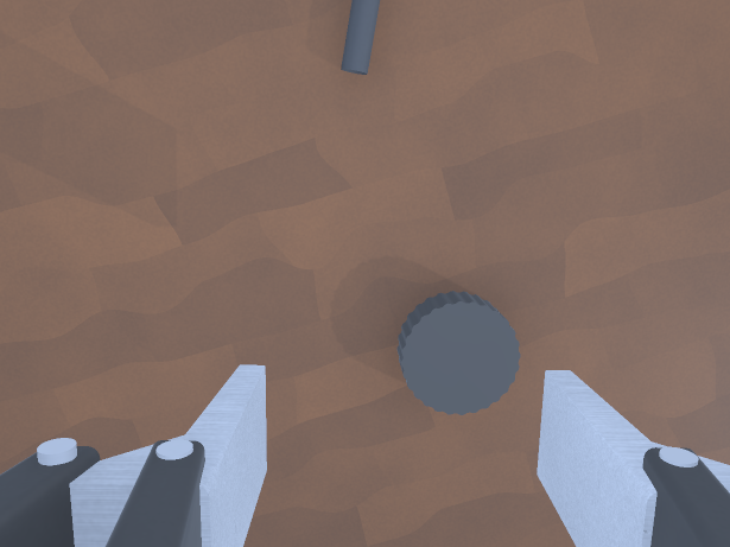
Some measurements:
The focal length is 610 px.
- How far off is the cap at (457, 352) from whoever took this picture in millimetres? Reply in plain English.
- Measured from the camera, the cap at (457, 352) is 158 millimetres away.
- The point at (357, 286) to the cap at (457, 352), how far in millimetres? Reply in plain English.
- In the real scene, the point at (357, 286) and the cap at (457, 352) are separated by 32 millimetres, point to point.
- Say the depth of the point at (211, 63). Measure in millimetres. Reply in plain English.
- From the lens, the point at (211, 63) is about 151 millimetres away.
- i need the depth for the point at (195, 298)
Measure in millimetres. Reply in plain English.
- The range from the camera to the point at (195, 298) is 163 millimetres.
